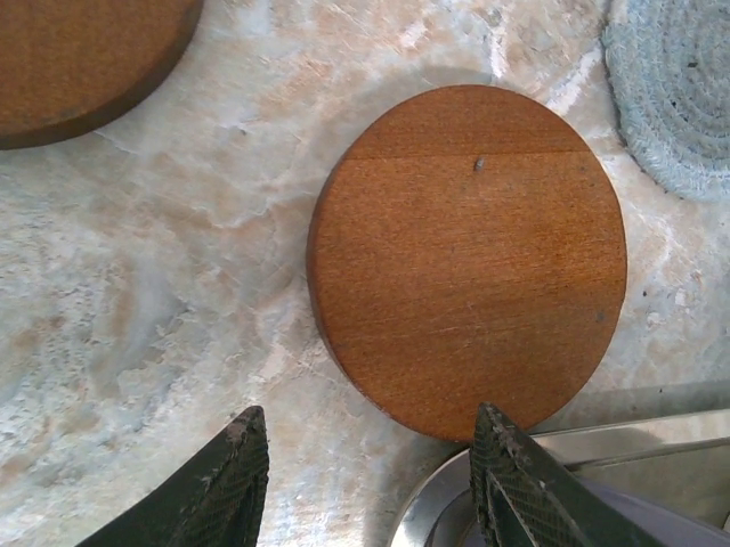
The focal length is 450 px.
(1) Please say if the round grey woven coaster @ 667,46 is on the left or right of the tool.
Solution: right
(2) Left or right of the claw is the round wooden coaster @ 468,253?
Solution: right
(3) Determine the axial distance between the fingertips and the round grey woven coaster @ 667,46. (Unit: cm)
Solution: approximately 11.6 cm
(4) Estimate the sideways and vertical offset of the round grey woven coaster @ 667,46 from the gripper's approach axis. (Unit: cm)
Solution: right 11.1 cm / up 7.3 cm
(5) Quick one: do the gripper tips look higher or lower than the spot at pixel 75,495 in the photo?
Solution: higher
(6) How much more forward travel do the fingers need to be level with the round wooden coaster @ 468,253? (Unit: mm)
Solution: approximately 53 mm
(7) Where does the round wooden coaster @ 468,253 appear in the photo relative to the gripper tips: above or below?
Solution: above
